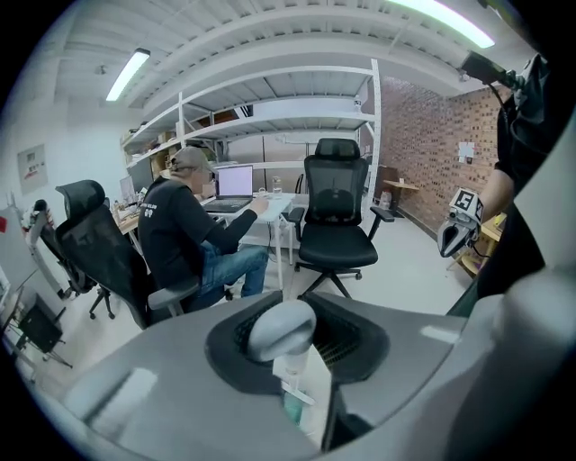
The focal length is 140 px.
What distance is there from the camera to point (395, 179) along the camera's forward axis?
2977 millimetres

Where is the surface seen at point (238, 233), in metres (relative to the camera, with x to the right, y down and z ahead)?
(-0.233, 0.025, 0.595)

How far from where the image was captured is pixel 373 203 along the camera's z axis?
361.2 cm

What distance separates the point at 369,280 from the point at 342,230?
660 mm

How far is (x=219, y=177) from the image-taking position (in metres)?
1.016

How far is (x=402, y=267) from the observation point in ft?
4.293

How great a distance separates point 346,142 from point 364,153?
5.010 metres

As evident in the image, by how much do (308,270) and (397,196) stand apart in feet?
10.525

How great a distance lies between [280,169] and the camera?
2.667m

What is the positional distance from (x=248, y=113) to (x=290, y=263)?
468.5 centimetres

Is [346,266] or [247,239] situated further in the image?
[247,239]

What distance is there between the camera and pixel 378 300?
3.273ft

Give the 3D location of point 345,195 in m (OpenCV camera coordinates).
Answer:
(0.443, -0.262, 1.040)

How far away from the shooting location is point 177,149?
127.9 centimetres

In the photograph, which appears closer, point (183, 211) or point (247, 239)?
point (183, 211)

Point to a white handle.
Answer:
[280,326]

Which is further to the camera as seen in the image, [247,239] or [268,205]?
[247,239]

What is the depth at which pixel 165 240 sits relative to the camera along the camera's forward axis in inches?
17.28
